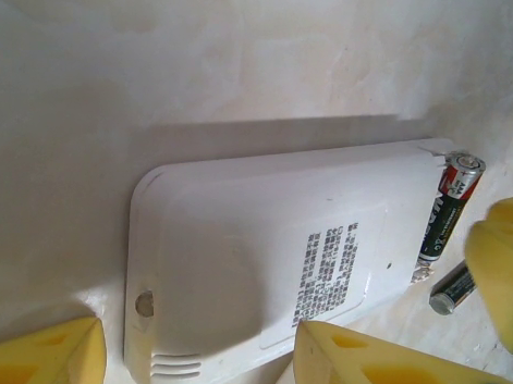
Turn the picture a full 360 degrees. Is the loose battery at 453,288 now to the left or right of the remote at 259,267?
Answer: Right.
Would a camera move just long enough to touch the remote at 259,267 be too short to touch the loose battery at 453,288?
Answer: Yes.
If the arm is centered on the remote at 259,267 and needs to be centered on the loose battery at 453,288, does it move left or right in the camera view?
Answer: Right.
